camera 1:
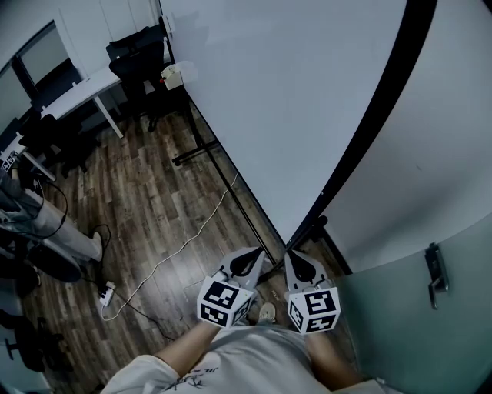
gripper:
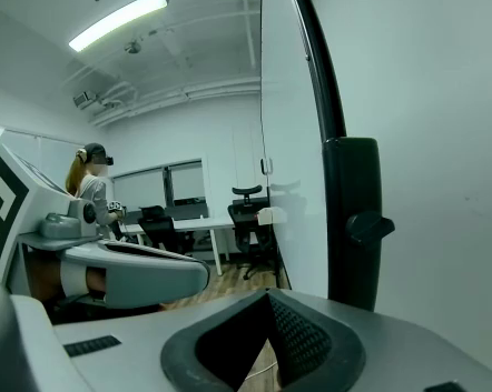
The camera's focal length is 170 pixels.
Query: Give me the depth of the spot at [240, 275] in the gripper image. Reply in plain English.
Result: Somewhere near 222 cm.
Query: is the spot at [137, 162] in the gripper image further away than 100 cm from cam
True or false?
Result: True
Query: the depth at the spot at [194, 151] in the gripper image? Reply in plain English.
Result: Maybe 295 cm.
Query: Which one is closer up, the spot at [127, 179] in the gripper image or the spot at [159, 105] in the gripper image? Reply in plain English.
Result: The spot at [159, 105] in the gripper image sits closer.
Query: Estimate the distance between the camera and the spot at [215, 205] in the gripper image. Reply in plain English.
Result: Estimated at 290 cm.
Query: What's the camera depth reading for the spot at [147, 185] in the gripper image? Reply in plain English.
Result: Roughly 317 cm from the viewpoint.
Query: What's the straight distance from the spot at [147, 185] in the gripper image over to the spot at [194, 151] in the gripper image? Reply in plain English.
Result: I'd say 119 cm.
